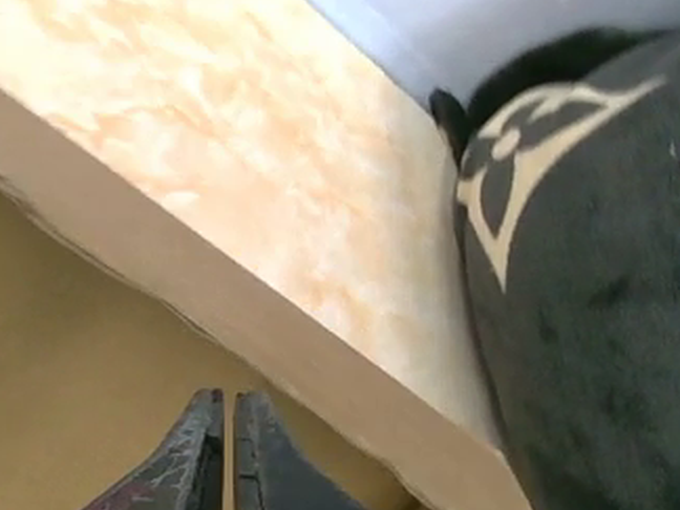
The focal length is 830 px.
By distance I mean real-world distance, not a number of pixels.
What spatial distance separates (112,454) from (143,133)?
0.497ft

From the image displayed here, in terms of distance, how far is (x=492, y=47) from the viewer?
51.0 cm

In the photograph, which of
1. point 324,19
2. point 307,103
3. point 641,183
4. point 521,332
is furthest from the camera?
point 324,19

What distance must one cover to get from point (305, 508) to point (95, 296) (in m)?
0.270

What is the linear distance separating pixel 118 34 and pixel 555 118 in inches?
8.49

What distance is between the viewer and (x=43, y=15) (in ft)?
1.217

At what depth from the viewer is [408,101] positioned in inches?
20.00

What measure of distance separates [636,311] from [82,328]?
0.227 m

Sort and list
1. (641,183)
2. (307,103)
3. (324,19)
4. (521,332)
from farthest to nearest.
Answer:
(324,19), (307,103), (521,332), (641,183)

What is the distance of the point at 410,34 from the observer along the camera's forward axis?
1.702ft

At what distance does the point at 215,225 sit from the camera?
39.3cm

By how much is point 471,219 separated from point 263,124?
0.404 feet

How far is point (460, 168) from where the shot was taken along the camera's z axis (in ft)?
1.627

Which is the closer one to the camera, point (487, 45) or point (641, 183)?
point (641, 183)

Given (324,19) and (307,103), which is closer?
(307,103)

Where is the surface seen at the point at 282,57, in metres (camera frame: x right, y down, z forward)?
(-0.032, -0.107, 0.455)

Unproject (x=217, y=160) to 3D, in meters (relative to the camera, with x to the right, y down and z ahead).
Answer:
(-0.061, -0.046, 0.406)

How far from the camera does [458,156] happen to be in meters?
0.512

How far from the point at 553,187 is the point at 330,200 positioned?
11.4cm

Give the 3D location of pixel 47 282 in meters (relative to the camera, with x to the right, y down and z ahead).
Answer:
(-0.121, 0.011, 0.330)

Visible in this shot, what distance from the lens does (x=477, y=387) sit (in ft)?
1.528

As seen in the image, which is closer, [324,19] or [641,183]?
[641,183]

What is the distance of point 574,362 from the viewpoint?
369mm
